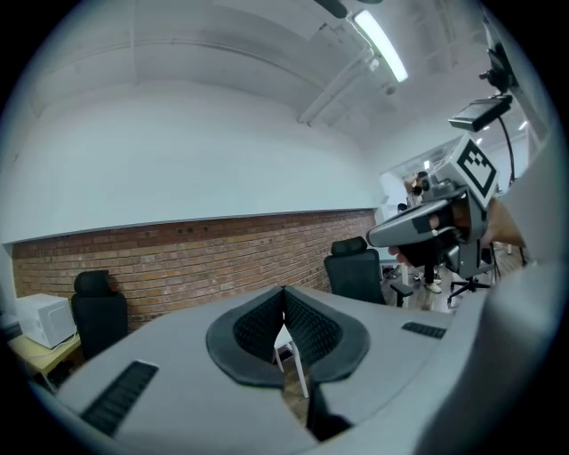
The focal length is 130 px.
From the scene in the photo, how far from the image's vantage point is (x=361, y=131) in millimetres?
2498

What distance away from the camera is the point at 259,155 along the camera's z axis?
3.736 feet

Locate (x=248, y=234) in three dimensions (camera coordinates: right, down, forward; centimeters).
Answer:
(-28.1, 7.7, 108.3)

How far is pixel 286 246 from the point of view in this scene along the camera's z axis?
1.253 m

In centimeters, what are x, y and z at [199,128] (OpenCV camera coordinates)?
(-69.0, -80.5, 86.5)

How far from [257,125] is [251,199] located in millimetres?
879

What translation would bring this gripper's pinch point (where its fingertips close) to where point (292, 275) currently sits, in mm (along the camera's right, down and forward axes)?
(90, 421, 1105)

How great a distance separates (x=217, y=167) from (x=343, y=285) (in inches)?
56.06

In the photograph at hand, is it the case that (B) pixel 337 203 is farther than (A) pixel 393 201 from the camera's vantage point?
No

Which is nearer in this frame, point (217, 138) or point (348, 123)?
point (217, 138)

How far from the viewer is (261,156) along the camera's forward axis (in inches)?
45.38

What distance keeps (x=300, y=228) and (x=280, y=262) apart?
41.5cm

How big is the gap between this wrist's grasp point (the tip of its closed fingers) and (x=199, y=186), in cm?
96.2

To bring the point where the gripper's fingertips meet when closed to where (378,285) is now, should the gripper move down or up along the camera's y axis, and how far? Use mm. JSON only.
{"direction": "down", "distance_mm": 459}

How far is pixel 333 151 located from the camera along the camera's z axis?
6.462 feet

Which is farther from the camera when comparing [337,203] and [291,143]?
[337,203]

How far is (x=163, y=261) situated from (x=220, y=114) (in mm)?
1356

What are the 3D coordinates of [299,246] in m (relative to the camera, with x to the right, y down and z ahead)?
(0.167, 0.220, 1.330)

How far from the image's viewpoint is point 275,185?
1.163 m

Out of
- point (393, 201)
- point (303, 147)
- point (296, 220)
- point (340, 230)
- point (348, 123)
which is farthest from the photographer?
point (393, 201)

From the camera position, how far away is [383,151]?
2.421m

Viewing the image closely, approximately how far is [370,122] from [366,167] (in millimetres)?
1184

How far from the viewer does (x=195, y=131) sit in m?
0.840

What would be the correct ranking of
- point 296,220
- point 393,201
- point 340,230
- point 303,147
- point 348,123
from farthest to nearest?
point 393,201 > point 348,123 > point 340,230 > point 303,147 > point 296,220

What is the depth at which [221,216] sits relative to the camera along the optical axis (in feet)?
2.860

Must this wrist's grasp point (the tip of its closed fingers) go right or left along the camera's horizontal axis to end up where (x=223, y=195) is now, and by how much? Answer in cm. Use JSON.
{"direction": "left", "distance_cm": 42.8}

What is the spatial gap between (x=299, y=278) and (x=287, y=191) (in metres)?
0.844
